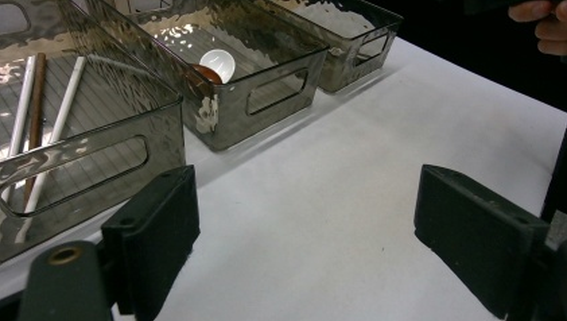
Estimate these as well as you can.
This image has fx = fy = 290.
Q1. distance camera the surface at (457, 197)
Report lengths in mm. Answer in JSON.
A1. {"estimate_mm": 78}

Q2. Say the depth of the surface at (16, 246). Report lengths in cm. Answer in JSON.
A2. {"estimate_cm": 18.3}

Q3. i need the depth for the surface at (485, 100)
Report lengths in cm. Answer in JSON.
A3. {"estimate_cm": 45.3}

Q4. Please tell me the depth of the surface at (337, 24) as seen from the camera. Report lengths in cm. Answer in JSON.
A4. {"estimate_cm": 49.3}

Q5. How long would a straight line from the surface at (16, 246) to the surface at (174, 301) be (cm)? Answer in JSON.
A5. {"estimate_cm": 10.5}

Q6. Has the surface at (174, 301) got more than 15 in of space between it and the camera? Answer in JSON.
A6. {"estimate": false}

